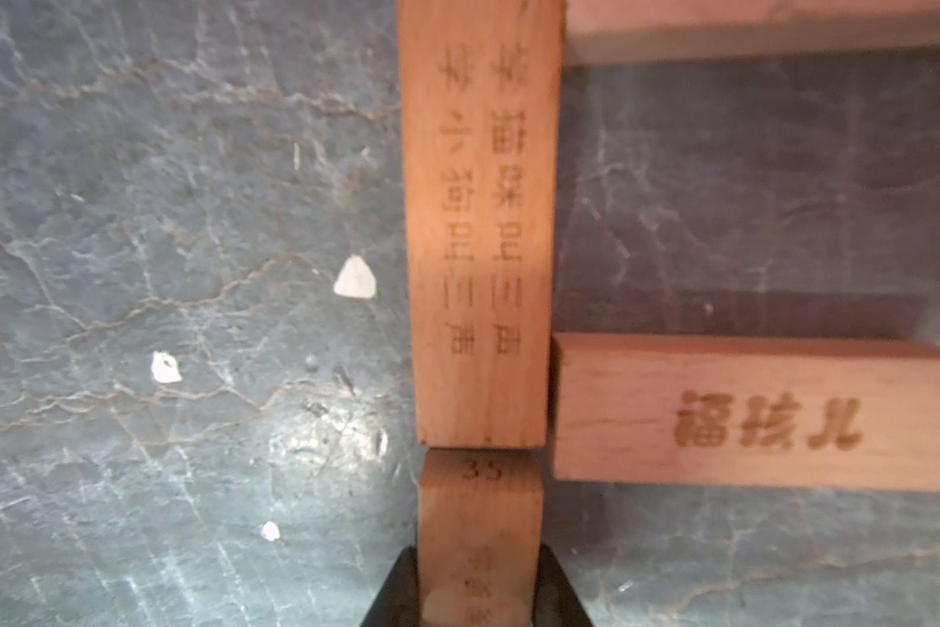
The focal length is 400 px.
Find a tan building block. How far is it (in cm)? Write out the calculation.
Pixel: (478, 503)
Edge pixels: (417, 577), (535, 581)
Apparent span = √((535 − 417)² + (581 − 577)²) = 118 px
True span ≈ 2.4 cm
Distance from the camera = focal length × true span ÷ apparent span = 400 × 2.4 ÷ 118 = 8.1 cm
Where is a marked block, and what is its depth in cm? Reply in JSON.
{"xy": [762, 417], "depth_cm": 7.3}
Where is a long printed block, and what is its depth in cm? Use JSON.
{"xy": [482, 215], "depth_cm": 6.6}
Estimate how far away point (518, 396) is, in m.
0.073
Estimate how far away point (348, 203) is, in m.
0.080
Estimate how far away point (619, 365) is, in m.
0.071
